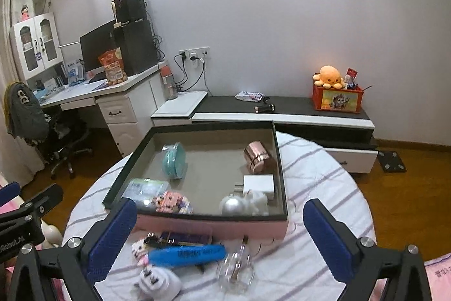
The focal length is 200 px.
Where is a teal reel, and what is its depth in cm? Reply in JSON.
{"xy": [175, 161], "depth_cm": 35.5}
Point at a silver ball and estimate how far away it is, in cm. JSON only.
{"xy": [234, 205], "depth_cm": 25.9}
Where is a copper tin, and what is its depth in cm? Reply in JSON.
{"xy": [258, 157], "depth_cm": 33.1}
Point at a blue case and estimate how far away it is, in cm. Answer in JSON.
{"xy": [187, 254], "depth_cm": 22.3}
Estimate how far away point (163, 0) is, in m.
1.15
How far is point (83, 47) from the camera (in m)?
1.34
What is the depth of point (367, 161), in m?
1.01
